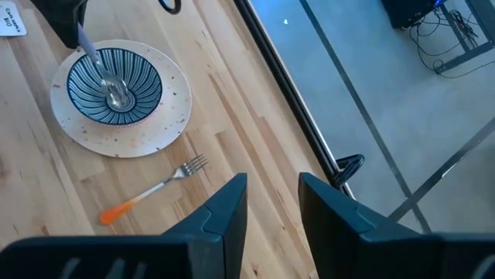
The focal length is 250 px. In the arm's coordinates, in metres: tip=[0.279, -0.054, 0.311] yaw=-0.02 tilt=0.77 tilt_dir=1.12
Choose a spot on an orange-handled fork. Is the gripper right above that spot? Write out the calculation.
Orange-handled fork: at (186, 170)
Going straight down, the gripper lands at: (180, 213)
Gap right in the image: about 0.004 m
Gap up in the image: about 0.071 m
Image right, in the arm's axes = (cos(yaw), sin(yaw)) = (cos(-0.02), sin(-0.02)) = (1.000, -0.020)
Image up, in the arm's axes = (-sin(yaw), cos(yaw)) = (0.020, 1.000)
Move = gap right * image right + gap up * image up = 0.004 * (1.000, -0.020) + 0.071 * (0.020, 1.000) = (0.005, 0.071) m
Goal = tip + move = (0.279, -0.054) + (0.005, 0.071) = (0.284, 0.017) m
Length of the move = sqrt(0.005^2 + 0.071^2) = 0.071 m
Lined up (within 0.02 m)? 0.071 >= 0.02, so no
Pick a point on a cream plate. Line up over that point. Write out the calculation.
Cream plate: at (134, 140)
Going straight down, the gripper lands at: (180, 213)
Gap right in the image: about -0.083 m
Gap up in the image: about 0.109 m
Image right, in the arm's axes = (cos(yaw), sin(yaw)) = (cos(-0.02), sin(-0.02)) = (1.000, -0.020)
Image up, in the arm's axes = (-sin(yaw), cos(yaw)) = (0.020, 1.000)
Move = gap right * image right + gap up * image up = -0.083 * (1.000, -0.020) + 0.109 * (0.020, 1.000) = (-0.081, 0.111) m
Goal = tip + move = (0.279, -0.054) + (-0.081, 0.111) = (0.198, 0.057) m
Length of the move = sqrt((-0.081)^2 + 0.111^2) = 0.137 m
Lined up before the move (within 0.02 m)? 0.137 >= 0.02, so no
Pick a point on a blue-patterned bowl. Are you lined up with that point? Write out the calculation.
Blue-patterned bowl: at (124, 63)
Going straight down, the gripper lands at: (180, 213)
Gap right in the image: about -0.111 m
Gap up in the image: about 0.218 m
Image right, in the arm's axes = (cos(yaw), sin(yaw)) = (cos(-0.02), sin(-0.02)) = (1.000, -0.020)
Image up, in the arm's axes = (-sin(yaw), cos(yaw)) = (0.020, 1.000)
Move = gap right * image right + gap up * image up = -0.111 * (1.000, -0.020) + 0.218 * (0.020, 1.000) = (-0.107, 0.220) m
Goal = tip + move = (0.279, -0.054) + (-0.107, 0.220) = (0.172, 0.166) m
Length of the move = sqrt((-0.107)^2 + 0.220^2) = 0.245 m
Lined up (within 0.02 m)? 0.245 >= 0.02, so no
